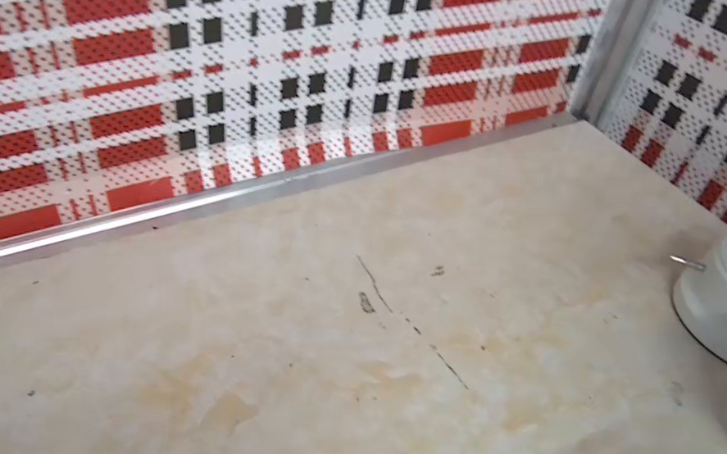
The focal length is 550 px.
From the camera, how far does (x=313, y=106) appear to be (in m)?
0.60

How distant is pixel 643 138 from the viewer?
745 mm

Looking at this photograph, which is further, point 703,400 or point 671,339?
point 671,339

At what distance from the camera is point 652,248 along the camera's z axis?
564mm

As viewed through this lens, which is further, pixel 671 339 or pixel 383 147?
pixel 383 147

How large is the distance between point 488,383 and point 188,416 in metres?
0.22

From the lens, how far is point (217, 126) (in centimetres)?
55.2

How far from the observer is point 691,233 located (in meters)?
0.59

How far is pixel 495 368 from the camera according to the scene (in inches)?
17.19

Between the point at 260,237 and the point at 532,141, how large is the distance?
34.6cm

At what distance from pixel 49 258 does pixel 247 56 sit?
25.2cm

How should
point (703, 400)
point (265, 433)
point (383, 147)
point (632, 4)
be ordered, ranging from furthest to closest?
point (632, 4), point (383, 147), point (703, 400), point (265, 433)

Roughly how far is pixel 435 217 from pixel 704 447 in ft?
0.87

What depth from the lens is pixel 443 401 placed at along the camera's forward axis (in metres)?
0.41

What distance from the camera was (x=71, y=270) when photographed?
0.44m

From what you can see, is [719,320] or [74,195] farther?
[74,195]

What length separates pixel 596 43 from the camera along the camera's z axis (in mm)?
730

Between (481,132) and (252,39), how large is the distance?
31.5 cm

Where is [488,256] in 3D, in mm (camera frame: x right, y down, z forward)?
(108, 27, 526)

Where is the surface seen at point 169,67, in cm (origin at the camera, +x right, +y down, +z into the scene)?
(-17.8, -13.5, 48.8)

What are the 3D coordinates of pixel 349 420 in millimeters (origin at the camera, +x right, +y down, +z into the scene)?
(-12, 128, 383)

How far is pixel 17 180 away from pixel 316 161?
0.31 m

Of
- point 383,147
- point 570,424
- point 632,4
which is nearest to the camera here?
point 570,424
